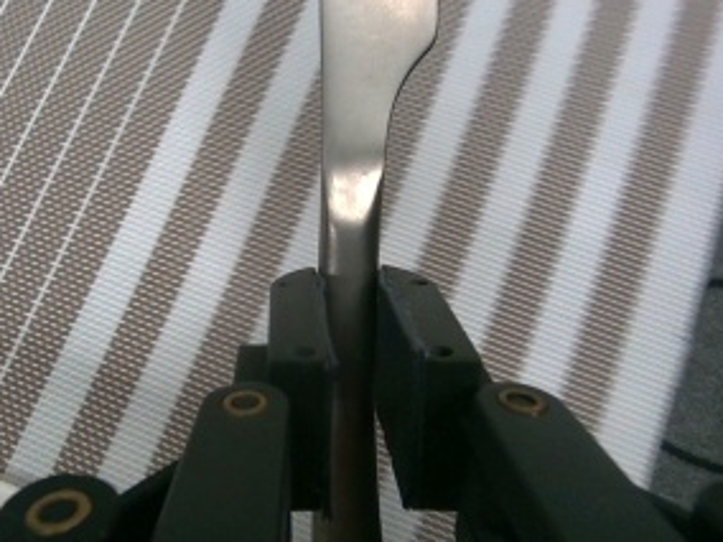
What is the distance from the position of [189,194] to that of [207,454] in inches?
3.97

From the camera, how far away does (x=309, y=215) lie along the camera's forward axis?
0.148 m

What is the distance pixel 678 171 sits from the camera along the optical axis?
158 mm

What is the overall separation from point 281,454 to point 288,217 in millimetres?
94

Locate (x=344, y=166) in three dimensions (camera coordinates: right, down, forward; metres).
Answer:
(-0.003, -0.019, 0.101)

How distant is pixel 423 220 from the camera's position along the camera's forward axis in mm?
150

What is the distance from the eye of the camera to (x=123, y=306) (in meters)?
0.139

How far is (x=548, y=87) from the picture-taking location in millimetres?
161

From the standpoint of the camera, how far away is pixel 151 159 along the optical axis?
147 millimetres

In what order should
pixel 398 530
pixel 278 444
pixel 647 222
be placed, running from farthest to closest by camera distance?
pixel 647 222 → pixel 398 530 → pixel 278 444

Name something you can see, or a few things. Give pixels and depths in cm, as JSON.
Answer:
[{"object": "metal utensil", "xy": [367, 92], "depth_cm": 10.0}]

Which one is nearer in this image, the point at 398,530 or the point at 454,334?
the point at 454,334

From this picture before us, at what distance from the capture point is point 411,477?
0.254 feet

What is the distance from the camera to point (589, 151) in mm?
158

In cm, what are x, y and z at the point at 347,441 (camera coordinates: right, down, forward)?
(-0.3, 3.0, 9.7)

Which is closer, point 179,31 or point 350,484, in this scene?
point 350,484

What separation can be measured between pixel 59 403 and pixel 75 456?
0.014 meters

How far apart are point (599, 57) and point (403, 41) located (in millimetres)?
89
